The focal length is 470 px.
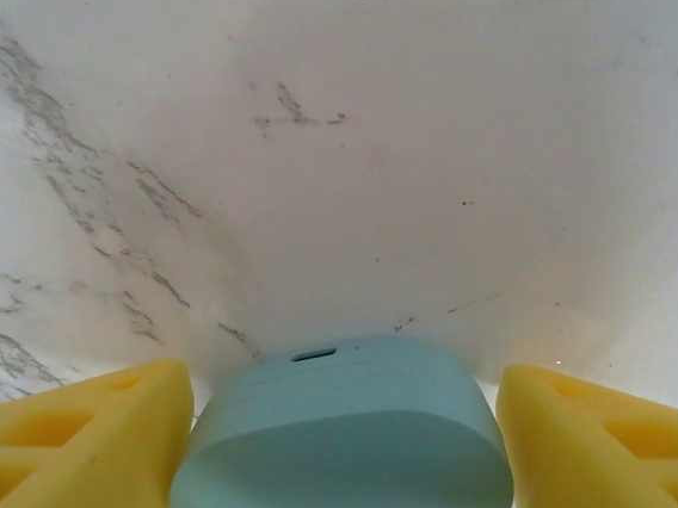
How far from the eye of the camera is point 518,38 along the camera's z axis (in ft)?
0.23

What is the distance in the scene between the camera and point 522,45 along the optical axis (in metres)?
0.07

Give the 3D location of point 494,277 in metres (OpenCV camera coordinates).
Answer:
(0.029, 0.004, 0.086)

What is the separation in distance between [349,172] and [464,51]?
0.03 metres

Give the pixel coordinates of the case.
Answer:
(343, 459)

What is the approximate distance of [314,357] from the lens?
0.306 ft

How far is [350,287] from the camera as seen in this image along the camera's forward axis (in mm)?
88

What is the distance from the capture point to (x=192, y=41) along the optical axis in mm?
71

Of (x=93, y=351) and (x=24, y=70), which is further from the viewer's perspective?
(x=93, y=351)

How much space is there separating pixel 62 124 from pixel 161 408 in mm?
51

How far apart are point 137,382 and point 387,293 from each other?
0.152ft

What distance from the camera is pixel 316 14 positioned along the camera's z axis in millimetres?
69

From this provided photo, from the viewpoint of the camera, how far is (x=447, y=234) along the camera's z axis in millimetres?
83

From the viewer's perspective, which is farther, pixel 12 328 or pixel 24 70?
pixel 12 328

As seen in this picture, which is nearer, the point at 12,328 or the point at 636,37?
the point at 636,37

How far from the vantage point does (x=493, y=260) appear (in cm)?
8.5

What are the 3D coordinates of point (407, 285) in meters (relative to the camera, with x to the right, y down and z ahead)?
(0.013, 0.006, 0.088)

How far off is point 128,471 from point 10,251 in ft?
0.16
